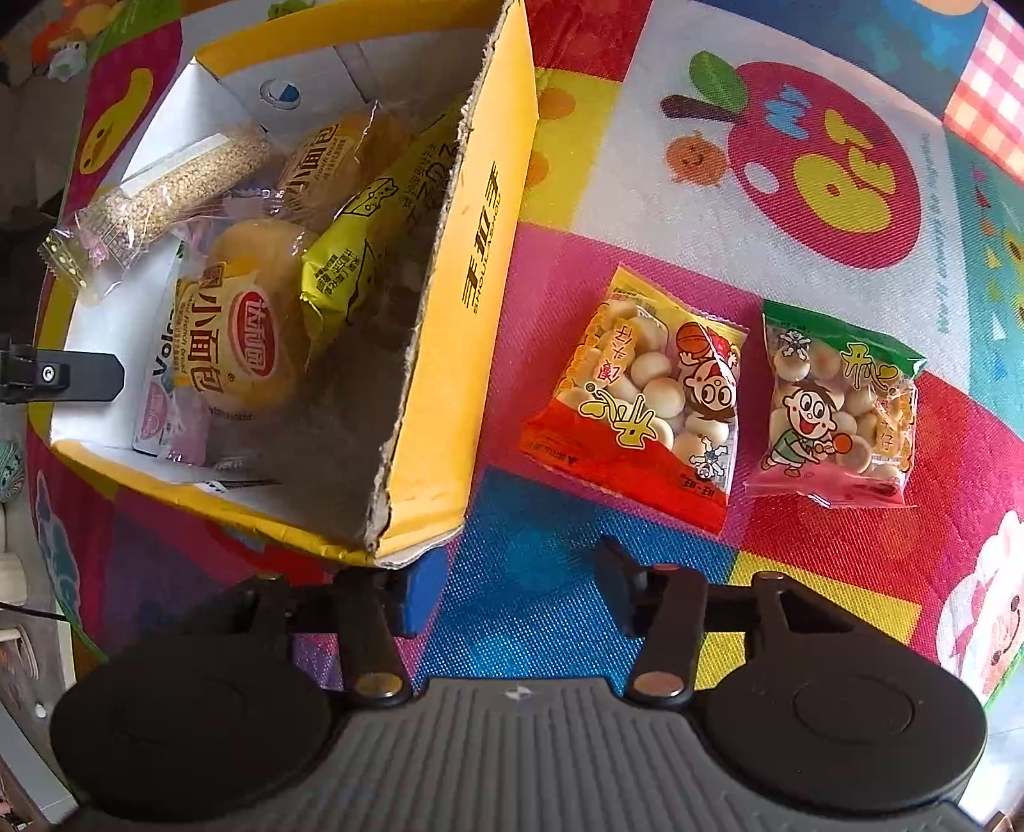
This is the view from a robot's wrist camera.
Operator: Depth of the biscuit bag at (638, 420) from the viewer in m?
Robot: 0.151 metres
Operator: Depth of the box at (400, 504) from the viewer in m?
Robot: 0.096 metres
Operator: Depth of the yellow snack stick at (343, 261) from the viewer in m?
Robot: 0.122 metres
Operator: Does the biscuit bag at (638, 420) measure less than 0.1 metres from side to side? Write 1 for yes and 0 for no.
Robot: 1
